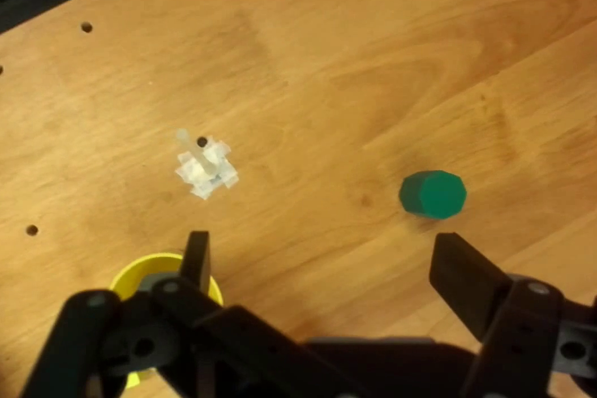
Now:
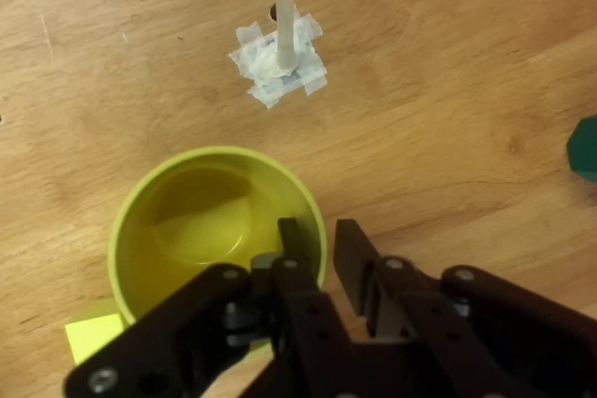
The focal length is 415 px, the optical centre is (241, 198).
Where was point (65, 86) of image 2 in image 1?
[76, 204]
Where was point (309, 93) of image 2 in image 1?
[228, 186]
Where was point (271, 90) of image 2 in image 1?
[204, 189]
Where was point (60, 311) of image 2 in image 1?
hidden
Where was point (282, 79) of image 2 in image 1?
[210, 181]
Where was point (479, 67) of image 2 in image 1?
[332, 156]
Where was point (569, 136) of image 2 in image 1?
[399, 190]
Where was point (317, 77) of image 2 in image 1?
[231, 177]
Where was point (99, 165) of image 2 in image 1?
[102, 250]
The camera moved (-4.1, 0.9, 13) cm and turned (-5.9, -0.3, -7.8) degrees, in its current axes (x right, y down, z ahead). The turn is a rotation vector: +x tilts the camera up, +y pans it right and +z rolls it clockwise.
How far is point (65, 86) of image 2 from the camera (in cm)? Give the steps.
Same point in image 1: (76, 204)
Lens distortion: small
With the camera's turn undone = (76, 204) rotated by (5.9, 0.3, 7.8) degrees = (81, 139)
Shift in y = 139 - 86 = 53 px
Pixels from centre = 139 - 198 = -59 px
Depth = (focal length * move down - pixels from centre * move ahead) / shift = (415 * 0.9 - (-59) * 13) / 53 = (373.5 - (-767)) / 53 = 1140.5 / 53 = 21.5 cm
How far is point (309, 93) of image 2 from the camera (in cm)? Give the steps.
Same point in image 1: (228, 186)
Lens distortion: small
With the camera's turn undone = (228, 186) rotated by (5.9, 0.3, 7.8) degrees = (235, 142)
Shift in x = 235 - 309 = -74 px
Pixels from centre = 235 - 241 = -6 px
Depth = (focal length * move right - pixels from centre * move ahead) / shift = (415 * (-4.1) - (-6) * 13) / (-74) = (-1701.5 - (-78)) / (-74) = -1623.5 / (-74) = 21.9 cm
